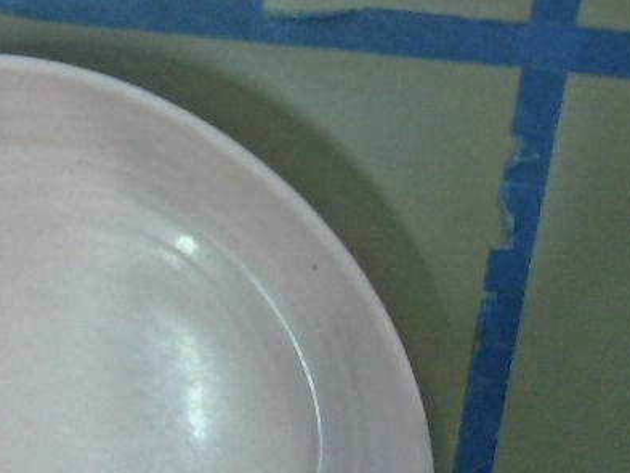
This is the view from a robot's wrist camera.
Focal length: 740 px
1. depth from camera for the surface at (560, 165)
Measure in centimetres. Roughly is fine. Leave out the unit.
17
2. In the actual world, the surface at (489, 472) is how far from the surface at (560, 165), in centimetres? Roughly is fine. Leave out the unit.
8
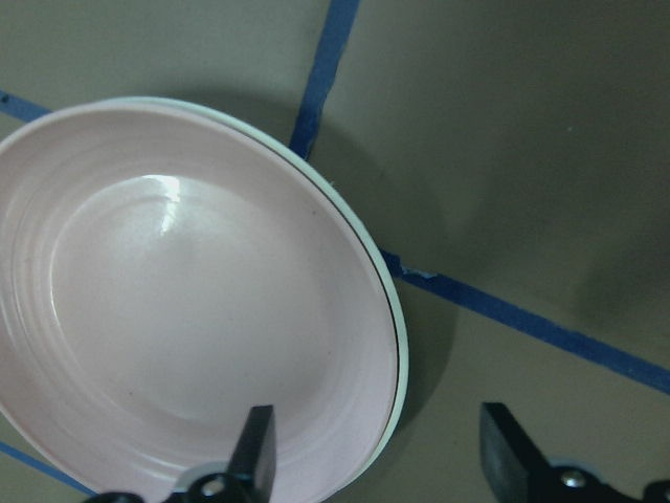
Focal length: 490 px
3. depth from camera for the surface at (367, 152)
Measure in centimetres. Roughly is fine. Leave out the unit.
19
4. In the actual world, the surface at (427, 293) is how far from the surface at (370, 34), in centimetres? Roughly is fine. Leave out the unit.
10
